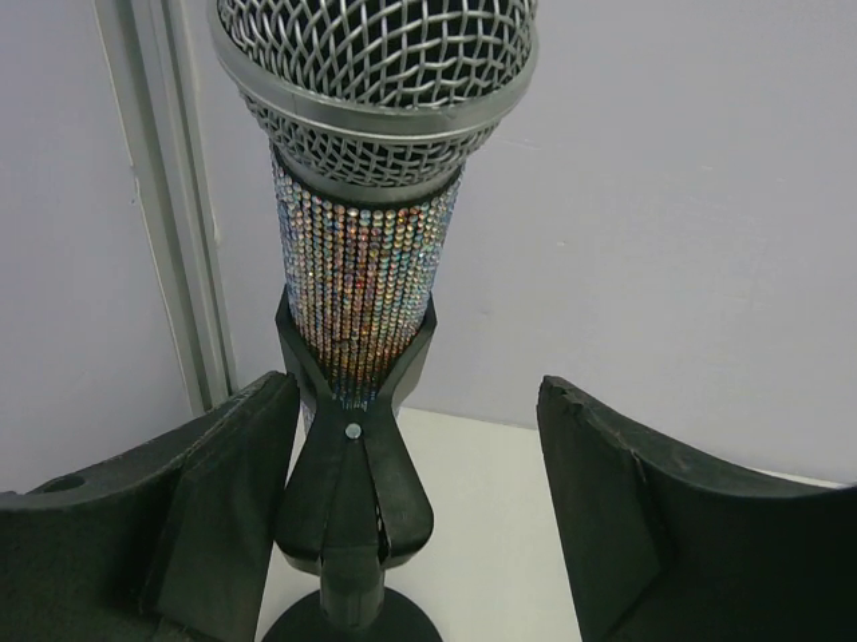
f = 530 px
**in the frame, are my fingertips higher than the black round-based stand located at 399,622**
yes

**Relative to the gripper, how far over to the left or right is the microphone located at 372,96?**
4 millimetres left

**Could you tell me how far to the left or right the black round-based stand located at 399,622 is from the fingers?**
14 millimetres left

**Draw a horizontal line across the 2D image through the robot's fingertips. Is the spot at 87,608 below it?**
yes

